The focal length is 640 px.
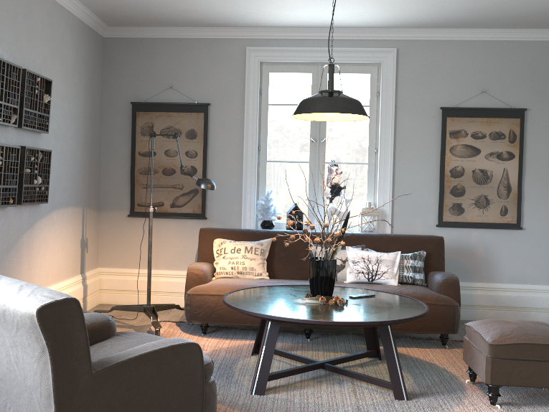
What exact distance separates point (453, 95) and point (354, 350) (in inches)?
108

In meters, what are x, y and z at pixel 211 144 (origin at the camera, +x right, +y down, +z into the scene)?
(-0.62, -0.60, 6.23)

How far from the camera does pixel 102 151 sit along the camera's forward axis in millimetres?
6273

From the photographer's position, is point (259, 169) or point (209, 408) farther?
point (259, 169)

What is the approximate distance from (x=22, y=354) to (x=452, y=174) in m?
4.65

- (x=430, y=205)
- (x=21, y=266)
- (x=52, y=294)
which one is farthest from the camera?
(x=430, y=205)

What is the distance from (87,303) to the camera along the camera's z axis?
5893 mm

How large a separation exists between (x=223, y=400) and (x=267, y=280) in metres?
1.80

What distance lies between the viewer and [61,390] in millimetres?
2256

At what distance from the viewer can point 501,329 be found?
12.1 ft

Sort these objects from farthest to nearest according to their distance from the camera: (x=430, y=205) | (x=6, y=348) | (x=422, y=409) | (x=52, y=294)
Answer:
(x=430, y=205)
(x=422, y=409)
(x=6, y=348)
(x=52, y=294)

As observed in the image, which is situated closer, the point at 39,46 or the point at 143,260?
the point at 39,46

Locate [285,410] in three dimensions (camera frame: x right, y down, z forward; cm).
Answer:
(6, 109, 342)

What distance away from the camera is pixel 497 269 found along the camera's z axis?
614cm

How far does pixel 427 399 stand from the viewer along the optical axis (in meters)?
3.73

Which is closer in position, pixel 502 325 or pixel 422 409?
pixel 422 409

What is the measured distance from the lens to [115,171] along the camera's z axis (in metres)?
6.27

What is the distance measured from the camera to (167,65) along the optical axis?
20.4ft

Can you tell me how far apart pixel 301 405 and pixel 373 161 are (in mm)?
3196

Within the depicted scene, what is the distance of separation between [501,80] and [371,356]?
3.12m

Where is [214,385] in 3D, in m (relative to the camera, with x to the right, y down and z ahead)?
(-0.27, 0.80, 2.83)

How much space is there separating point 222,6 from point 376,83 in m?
1.71

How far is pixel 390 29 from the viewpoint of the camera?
6054mm
